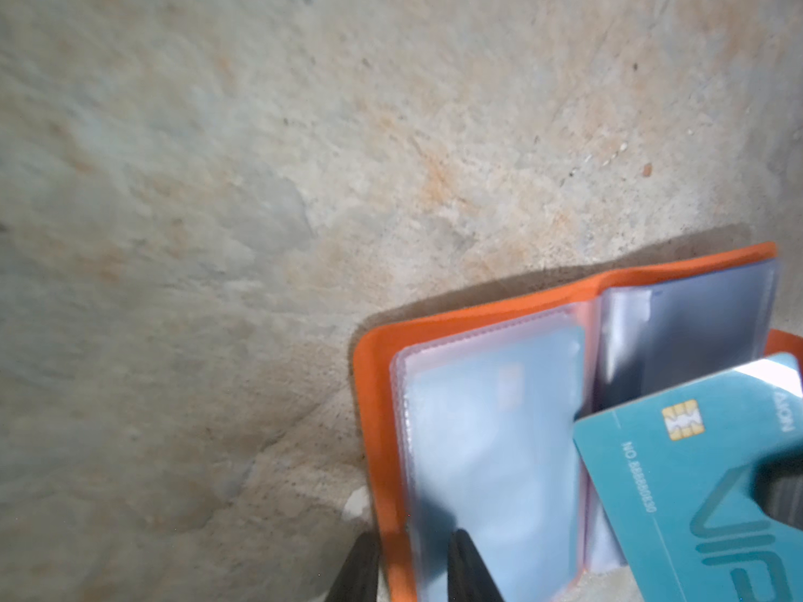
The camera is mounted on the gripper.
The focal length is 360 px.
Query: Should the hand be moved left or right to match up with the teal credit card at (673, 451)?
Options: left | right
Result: right
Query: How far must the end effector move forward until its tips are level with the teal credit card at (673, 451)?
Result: 0.018 meters.
